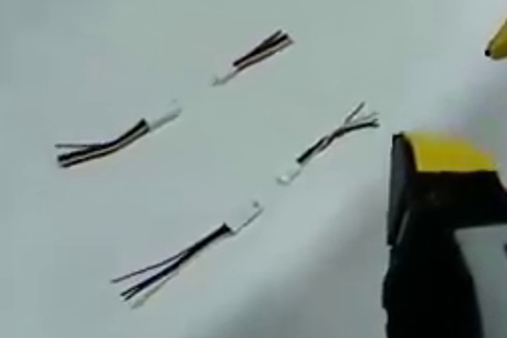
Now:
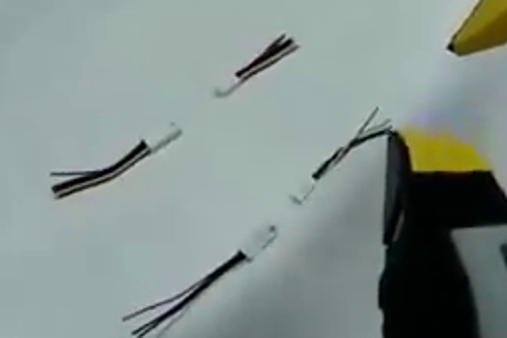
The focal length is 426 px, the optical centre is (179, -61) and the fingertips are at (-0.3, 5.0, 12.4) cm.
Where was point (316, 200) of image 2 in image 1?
[301, 182]
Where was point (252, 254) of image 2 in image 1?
[236, 228]
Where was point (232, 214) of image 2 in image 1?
[220, 189]
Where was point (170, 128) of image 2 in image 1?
[171, 105]
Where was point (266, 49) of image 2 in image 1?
[262, 42]
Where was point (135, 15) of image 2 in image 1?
[143, 8]
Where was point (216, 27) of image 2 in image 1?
[217, 20]
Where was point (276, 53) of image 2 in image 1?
[272, 46]
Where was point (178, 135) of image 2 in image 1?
[177, 115]
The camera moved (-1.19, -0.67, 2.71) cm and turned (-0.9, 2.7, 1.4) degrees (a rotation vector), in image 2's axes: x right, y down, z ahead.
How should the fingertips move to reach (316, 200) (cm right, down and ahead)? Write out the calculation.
In image 1: (301, 182)
Lens distortion: too large to triangulate
Estimated depth: about 21.1 cm
Right of the camera: about 8.3 cm
Down from the camera: about 15.6 cm
From the fingertips = (right, down, depth) - fingertips = (8.3, 15.6, 21.1) - (-0.3, 5.0, 12.4) = (8.6, 10.6, 8.7) cm
If I closed now, would that point be between the fingertips? no
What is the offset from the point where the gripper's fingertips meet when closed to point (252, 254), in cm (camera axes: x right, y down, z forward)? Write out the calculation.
In image 1: (236, 228)
Lens distortion: too large to triangulate
Estimated depth: about 18.4 cm
Right of the camera: about 4.0 cm
Down from the camera: about 17.3 cm
From the fingertips = (right, down, depth) - fingertips = (4.0, 17.3, 18.4) - (-0.3, 5.0, 12.4) = (4.3, 12.3, 6.0) cm
If I closed now, would that point be between the fingertips? no
